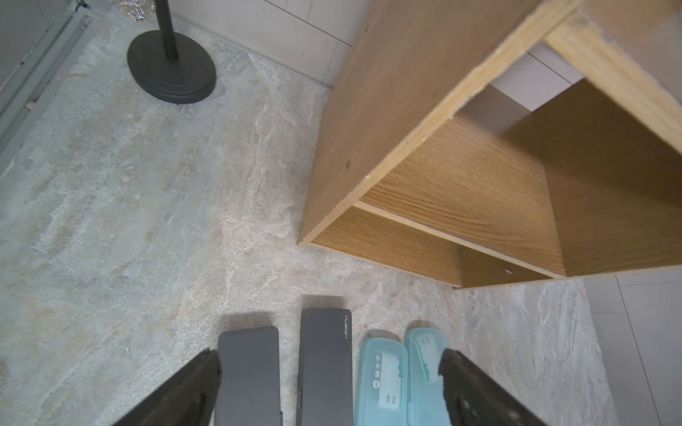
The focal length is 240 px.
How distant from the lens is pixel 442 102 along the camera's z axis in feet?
0.377

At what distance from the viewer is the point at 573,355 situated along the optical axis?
20.64 inches

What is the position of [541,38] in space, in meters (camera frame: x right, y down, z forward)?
(0.075, -0.062, 0.085)

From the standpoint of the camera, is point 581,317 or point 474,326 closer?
point 474,326

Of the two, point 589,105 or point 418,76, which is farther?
point 589,105

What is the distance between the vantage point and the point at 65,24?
1.056 ft

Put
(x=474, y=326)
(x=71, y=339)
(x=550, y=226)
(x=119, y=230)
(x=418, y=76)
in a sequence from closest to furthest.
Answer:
(x=418, y=76) → (x=71, y=339) → (x=119, y=230) → (x=550, y=226) → (x=474, y=326)

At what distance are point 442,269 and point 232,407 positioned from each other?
357 mm

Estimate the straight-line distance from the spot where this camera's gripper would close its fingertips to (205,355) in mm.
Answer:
47

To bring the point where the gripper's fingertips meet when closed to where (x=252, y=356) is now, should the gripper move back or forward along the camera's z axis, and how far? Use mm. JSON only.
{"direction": "forward", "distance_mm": 176}

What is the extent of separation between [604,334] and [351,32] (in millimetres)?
854

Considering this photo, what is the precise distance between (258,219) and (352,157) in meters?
0.182

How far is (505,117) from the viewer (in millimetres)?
349

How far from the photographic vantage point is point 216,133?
13.98 inches

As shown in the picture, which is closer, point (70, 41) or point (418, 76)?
point (418, 76)

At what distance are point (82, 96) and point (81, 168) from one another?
9.6 cm

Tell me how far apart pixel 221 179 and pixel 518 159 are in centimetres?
41.6

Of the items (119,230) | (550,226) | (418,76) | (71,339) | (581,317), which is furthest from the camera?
(581,317)

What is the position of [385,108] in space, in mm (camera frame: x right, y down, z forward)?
(40, -80, 177)

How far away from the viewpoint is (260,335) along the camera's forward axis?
0.918 ft

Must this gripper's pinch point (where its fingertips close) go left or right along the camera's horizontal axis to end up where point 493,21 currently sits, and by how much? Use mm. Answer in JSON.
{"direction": "right", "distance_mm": 66}

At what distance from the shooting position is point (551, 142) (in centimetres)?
34.8

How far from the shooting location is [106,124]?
304 mm

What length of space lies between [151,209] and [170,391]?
0.295 metres

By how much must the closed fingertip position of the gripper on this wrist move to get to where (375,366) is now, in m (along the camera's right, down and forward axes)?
(0.060, 0.137, 0.235)

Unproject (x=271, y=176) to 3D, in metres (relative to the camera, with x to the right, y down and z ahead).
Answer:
(-0.094, -0.066, 0.368)

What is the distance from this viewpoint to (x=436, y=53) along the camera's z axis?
132 millimetres
